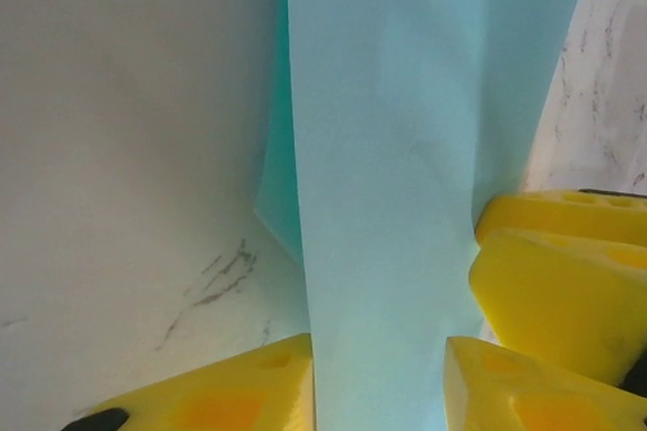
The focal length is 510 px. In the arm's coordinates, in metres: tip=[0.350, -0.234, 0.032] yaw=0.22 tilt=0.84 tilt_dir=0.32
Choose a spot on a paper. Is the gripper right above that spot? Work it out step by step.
Paper: at (384, 155)
Spot straight below the gripper: (320, 318)
Gap right in the image ≈ 0.019 m
Gap up in the image ≈ 0.032 m
Image right, in the arm's axes = (cos(yaw), sin(yaw)) = (cos(0.22), sin(0.22)) = (0.976, 0.218)
Image up, in the arm's axes = (-sin(yaw), cos(yaw)) = (-0.218, 0.976)
Move = gap right · image right + gap up · image up = 0.019 · (0.976, 0.218) + 0.032 · (-0.218, 0.976) = (0.012, 0.035) m
Target = tip + move = (0.350, -0.234) + (0.012, 0.035) = (0.362, -0.199) m
Length of the move = √(0.012² + 0.035²) = 0.037 m
Lined up (within 0.02 m)? 0.037 ≥ 0.02, so no
